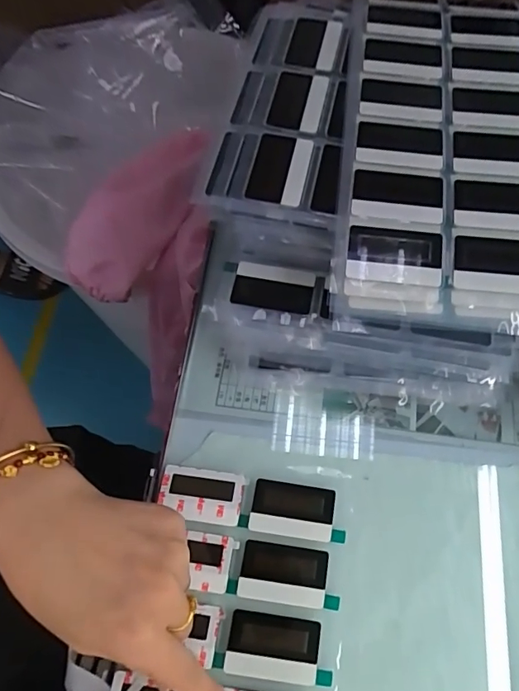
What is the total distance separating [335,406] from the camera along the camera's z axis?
0.33m

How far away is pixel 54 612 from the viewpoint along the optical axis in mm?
217

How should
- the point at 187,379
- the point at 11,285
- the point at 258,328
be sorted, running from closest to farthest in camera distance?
the point at 258,328 → the point at 187,379 → the point at 11,285

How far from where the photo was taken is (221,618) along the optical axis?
26.9 centimetres

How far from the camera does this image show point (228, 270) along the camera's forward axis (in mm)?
329

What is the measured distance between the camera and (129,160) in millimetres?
657

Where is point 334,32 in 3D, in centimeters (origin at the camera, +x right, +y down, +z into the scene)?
(5.8, -23.3, 36.5)

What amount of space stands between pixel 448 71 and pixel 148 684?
1.454 ft

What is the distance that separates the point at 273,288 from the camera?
0.32 metres

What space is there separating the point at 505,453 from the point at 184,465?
0.750ft

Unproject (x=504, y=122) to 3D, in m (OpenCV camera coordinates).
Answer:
(0.162, -0.146, 0.305)

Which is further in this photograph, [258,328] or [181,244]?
[181,244]

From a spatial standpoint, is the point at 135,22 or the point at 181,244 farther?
the point at 135,22

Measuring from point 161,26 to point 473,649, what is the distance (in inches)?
31.31

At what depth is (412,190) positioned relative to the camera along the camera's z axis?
0.923ft

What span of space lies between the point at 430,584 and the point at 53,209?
2.399 feet

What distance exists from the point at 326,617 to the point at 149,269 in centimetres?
48.3

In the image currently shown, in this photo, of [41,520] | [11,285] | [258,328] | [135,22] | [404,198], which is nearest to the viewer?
[41,520]

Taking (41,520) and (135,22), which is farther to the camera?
(135,22)

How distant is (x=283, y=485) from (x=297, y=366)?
83 millimetres

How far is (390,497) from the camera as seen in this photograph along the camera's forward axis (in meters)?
0.30

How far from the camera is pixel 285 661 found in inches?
10.12

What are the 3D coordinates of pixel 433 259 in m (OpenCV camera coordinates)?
(0.101, -0.049, 0.263)
